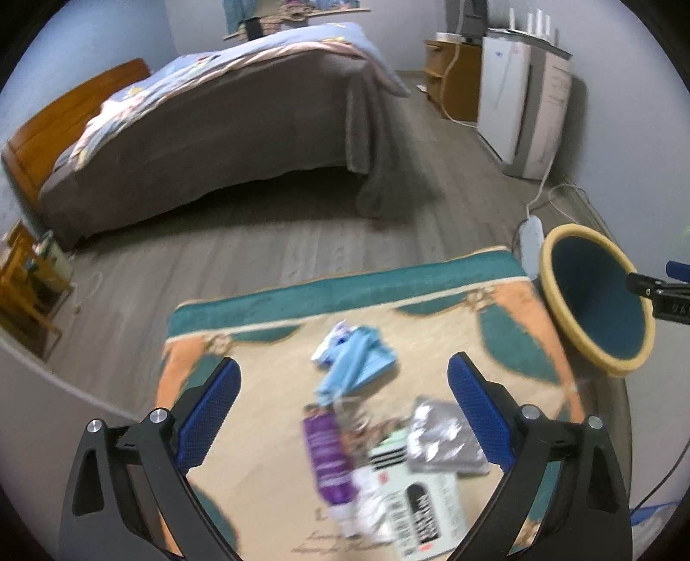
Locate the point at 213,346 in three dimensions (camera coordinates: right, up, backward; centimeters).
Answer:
(-16.0, -7.5, -28.8)

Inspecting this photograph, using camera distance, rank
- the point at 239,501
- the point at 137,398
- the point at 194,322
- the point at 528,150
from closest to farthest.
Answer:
the point at 239,501, the point at 194,322, the point at 137,398, the point at 528,150

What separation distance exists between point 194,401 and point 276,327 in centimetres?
22.4

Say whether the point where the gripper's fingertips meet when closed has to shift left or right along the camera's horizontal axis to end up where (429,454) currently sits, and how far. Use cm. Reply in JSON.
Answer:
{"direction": "right", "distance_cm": 6.9}

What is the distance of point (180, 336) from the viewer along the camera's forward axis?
0.982 feet

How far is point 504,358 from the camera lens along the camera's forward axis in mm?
241

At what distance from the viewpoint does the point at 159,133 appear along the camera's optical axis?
575 millimetres

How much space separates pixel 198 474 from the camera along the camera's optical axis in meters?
0.200

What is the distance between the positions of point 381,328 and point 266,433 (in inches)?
6.56

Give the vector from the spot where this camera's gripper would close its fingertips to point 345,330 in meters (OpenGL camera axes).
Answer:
(-0.001, -0.014, -0.149)

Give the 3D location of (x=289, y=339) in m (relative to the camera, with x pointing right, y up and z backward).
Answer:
(-0.063, -0.061, -0.288)

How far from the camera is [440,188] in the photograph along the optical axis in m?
0.801

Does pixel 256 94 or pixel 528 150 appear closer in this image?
pixel 256 94

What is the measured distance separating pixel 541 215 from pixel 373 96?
0.656m

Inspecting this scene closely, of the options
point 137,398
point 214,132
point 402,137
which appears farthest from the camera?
point 402,137

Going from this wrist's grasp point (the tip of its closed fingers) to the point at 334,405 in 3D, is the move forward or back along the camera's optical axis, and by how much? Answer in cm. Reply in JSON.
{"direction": "forward", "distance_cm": 11.2}

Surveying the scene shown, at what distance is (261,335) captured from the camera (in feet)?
0.959

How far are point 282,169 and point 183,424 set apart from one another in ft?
2.392

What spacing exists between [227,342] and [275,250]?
1.461ft

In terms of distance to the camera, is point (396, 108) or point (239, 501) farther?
point (396, 108)

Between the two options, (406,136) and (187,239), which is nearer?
(187,239)

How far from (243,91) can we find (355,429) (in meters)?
0.748

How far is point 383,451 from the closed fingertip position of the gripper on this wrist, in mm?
126

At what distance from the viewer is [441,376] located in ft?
0.813

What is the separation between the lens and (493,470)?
0.583 ft

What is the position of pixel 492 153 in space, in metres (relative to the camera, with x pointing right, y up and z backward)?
(0.622, 0.557, -0.906)

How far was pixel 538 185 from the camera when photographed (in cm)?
79.5
